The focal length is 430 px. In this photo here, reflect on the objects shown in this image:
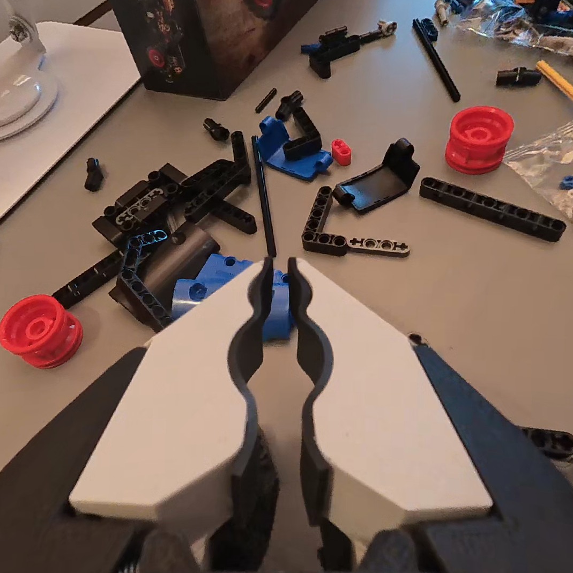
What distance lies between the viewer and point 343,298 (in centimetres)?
11.1

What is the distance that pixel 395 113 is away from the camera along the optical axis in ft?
0.913

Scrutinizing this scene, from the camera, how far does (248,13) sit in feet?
0.977

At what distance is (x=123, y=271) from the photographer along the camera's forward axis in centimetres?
20.6

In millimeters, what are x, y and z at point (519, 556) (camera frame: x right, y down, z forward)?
(31, 36, 56)

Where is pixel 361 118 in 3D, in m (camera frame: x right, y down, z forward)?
(0.047, -0.105, 0.280)

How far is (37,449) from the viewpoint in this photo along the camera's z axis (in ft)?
0.231

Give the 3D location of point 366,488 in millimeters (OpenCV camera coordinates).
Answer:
(12, 31, 64)

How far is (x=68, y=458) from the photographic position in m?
0.069

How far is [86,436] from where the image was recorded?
7.3 centimetres

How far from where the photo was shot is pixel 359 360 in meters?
0.091

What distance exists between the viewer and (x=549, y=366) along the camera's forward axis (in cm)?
17.7
